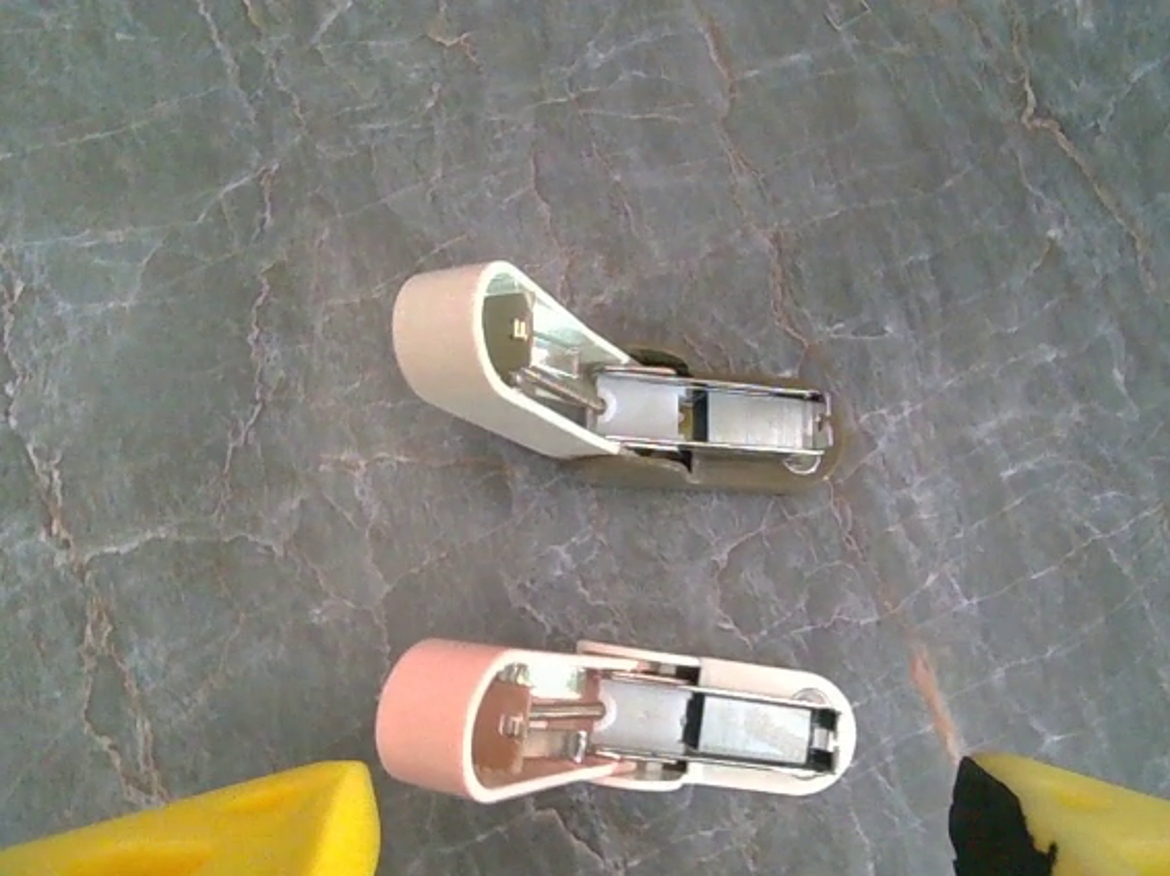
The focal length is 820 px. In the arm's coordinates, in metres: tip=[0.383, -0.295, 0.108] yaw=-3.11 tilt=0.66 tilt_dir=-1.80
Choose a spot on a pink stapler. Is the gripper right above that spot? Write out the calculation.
Pink stapler: at (621, 724)
Spot straight below the gripper: (601, 736)
Offset right in the picture ~ 0.004 m
Offset up in the picture ~ 0.002 m
Picture right, in the arm's axes = (cos(yaw), sin(yaw)) = (cos(-3.11), sin(-3.11)) = (-1.000, -0.032)
Picture up, in the arm's axes = (-sin(yaw), cos(yaw)) = (0.032, -1.000)
Move = offset right * picture right + offset up * picture up = 0.004 * (-1.000, -0.032) + 0.002 * (0.032, -1.000) = (-0.004, -0.002) m
New position = tip + move = (0.383, -0.295) + (-0.004, -0.002) = (0.379, -0.297) m
Length of the move = sqrt((-0.004)**2 + (-0.002)**2) = 0.004 m
Lined up (within 0.02 m)? 0.004 < 0.02, so yes
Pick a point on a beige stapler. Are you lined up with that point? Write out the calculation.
Beige stapler: at (621, 393)
Spot straight below the gripper: (601, 736)
Offset right in the picture ~ 0.004 m
Offset up in the picture ~ 0.070 m
Picture right, in the arm's axes = (cos(yaw), sin(yaw)) = (cos(-3.11), sin(-3.11)) = (-1.000, -0.032)
Picture up, in the arm's axes = (-sin(yaw), cos(yaw)) = (0.032, -1.000)
Move = offset right * picture right + offset up * picture up = 0.004 * (-1.000, -0.032) + 0.070 * (0.032, -1.000) = (-0.002, -0.070) m
New position = tip + move = (0.383, -0.295) + (-0.002, -0.070) = (0.381, -0.365) m
Length of the move = sqrt((-0.002)**2 + (-0.070)**2) = 0.070 m
Lined up (within 0.02 m)? 0.070 >= 0.02, so no
